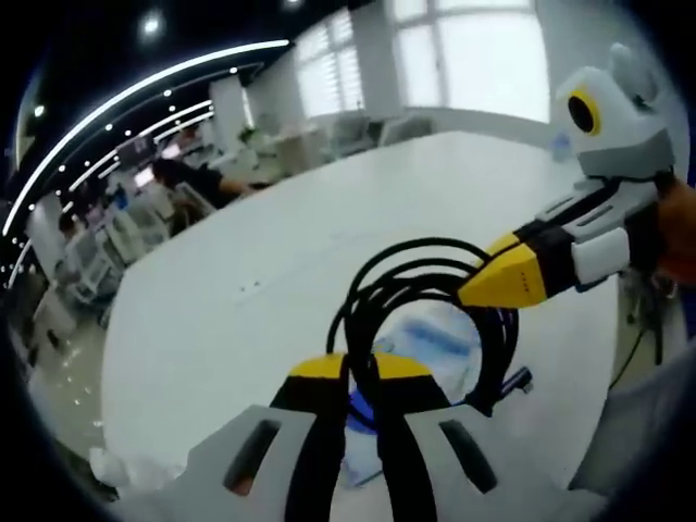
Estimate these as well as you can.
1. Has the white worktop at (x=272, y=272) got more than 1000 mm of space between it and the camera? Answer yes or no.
no
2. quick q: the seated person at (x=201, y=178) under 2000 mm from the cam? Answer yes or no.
yes
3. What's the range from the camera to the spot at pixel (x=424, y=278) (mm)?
124 mm
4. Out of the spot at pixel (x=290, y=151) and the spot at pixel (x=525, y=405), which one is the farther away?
the spot at pixel (x=290, y=151)
